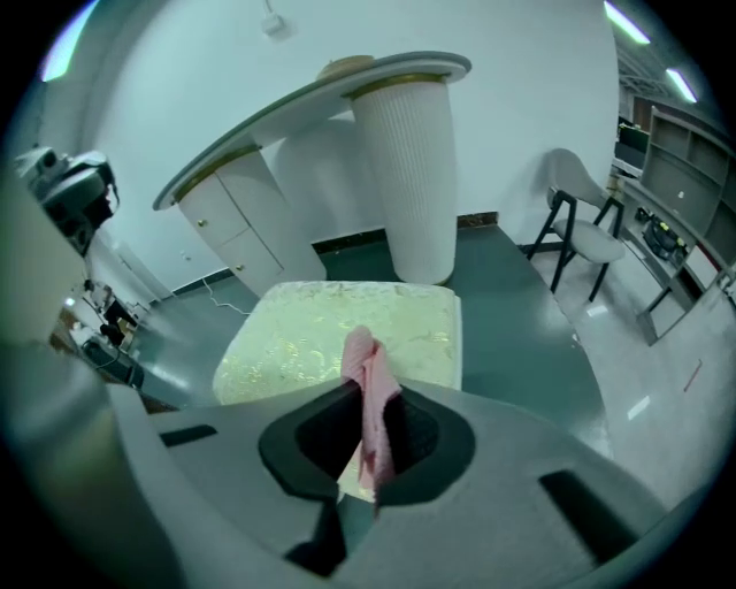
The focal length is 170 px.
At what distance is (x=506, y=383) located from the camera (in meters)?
0.43

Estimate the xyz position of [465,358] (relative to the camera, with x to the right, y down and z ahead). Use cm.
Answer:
(33.2, 24.2, 52.9)

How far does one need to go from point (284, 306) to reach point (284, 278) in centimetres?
52.8

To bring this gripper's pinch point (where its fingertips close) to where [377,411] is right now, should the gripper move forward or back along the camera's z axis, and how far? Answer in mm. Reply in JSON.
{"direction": "back", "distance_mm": 32}

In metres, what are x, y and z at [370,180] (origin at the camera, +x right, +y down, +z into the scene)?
(0.011, -0.583, 0.841)

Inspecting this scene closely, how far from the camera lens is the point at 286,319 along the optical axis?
0.808ft

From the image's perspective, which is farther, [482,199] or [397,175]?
[482,199]

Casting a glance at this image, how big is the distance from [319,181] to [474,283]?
3.123 feet

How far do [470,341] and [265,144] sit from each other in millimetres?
1205

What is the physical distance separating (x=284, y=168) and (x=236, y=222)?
0.51 m

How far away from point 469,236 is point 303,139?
1051 mm

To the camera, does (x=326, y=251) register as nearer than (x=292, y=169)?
No

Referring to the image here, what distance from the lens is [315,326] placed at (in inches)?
8.75

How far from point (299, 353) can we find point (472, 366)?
560mm

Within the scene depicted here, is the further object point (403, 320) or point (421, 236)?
point (421, 236)

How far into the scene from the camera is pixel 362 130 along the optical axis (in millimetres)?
385

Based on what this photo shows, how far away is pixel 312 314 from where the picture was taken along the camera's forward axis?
0.782 ft

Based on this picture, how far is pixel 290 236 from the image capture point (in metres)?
0.70

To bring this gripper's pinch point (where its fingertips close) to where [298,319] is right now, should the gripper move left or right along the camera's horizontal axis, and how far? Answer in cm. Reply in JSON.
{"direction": "left", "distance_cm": 9.5}

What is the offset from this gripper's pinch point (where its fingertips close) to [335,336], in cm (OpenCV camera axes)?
(-3.4, 0.5, 9.7)

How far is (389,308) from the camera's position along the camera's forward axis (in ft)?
0.69

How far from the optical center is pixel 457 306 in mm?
213

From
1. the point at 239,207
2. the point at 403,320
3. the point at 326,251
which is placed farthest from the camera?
the point at 326,251

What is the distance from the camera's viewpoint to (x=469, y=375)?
48.8cm

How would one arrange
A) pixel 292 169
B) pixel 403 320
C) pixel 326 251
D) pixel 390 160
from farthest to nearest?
1. pixel 326 251
2. pixel 292 169
3. pixel 390 160
4. pixel 403 320

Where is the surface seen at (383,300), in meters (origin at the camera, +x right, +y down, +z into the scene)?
(0.019, 0.016, 0.221)

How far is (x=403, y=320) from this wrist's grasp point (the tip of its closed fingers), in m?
0.10
